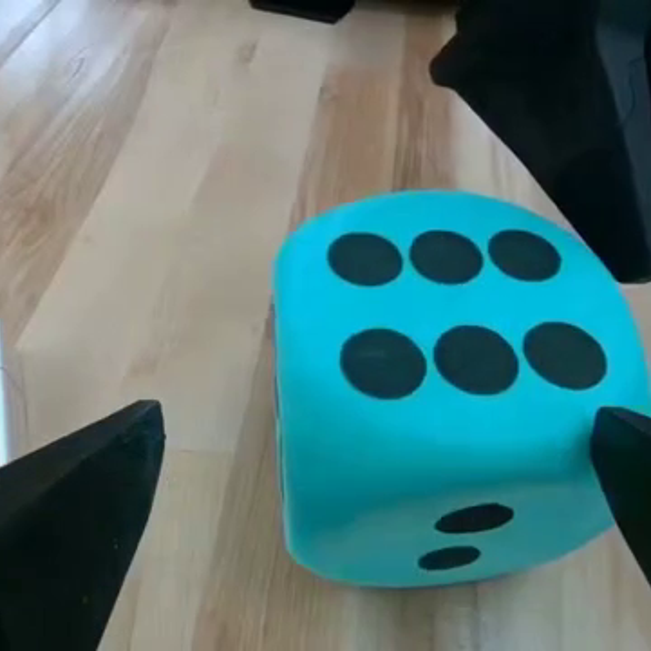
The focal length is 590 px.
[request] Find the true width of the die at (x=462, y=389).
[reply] 73 mm
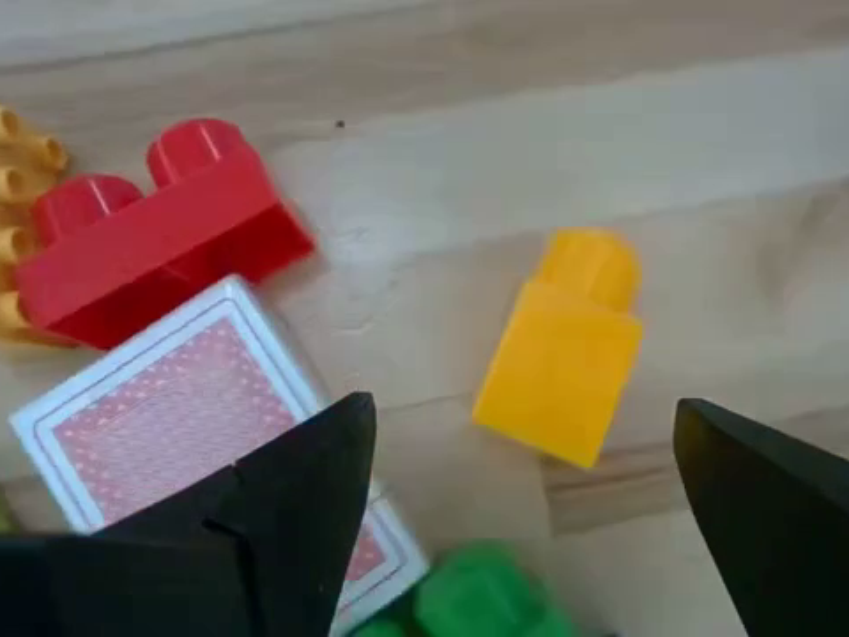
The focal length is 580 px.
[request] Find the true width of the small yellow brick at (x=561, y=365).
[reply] 31 mm
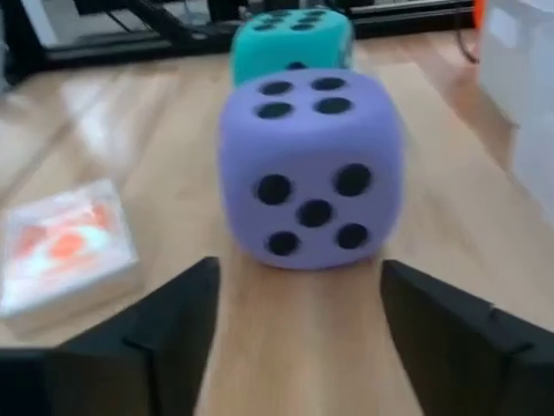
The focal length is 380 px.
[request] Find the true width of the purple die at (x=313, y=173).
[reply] 79 mm
